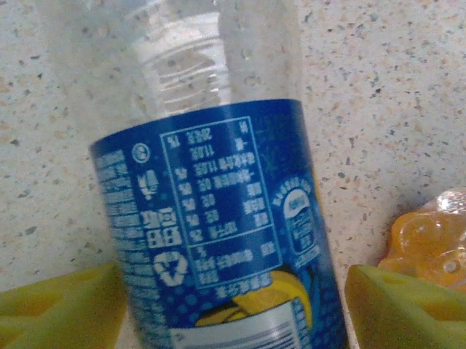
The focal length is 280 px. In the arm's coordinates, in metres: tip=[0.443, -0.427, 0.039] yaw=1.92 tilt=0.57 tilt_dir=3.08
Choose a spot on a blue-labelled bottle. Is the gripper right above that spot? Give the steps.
Blue-labelled bottle: at (204, 166)
Spot straight below the gripper: (236, 278)
Offset right in the image ≈ -0.014 m
Offset up in the image ≈ 0.035 m
Image right, in the arm's axes = (cos(yaw), sin(yaw)) = (cos(1.92), sin(1.92)) = (-0.342, 0.940)
Image up, in the arm's axes = (-sin(yaw), cos(yaw)) = (-0.940, -0.342)
Move = offset right × image right + offset up × image up = -0.014 × (-0.342, 0.940) + 0.035 × (-0.940, -0.342) = (-0.028, -0.025) m
Goal = tip + move = (0.443, -0.427) + (-0.028, -0.025) = (0.415, -0.452) m
Distance to move = √((-0.028)² + (-0.025)²) = 0.038 m
Lined up (within 0.02 m)? 0.038 ≥ 0.02, so no
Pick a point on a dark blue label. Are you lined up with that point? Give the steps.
Dark blue label: at (209, 190)
Spot straight below the gripper: (236, 278)
Offset right in the image ≈ -0.013 m
Offset up in the image ≈ 0.029 m
Image right, in the arm's axes = (cos(yaw), sin(yaw)) = (cos(1.92), sin(1.92)) = (-0.342, 0.940)
Image up, in the arm's axes = (-sin(yaw), cos(yaw)) = (-0.940, -0.342)
Move = offset right × image right + offset up × image up = -0.013 × (-0.342, 0.940) + 0.029 × (-0.940, -0.342) = (-0.023, -0.022) m
Goal = tip + move = (0.443, -0.427) + (-0.023, -0.022) = (0.420, -0.449) m
Distance to move = √((-0.023)² + (-0.022)²) = 0.032 m
Lined up (within 0.02 m)? 0.032 ≥ 0.02, so no
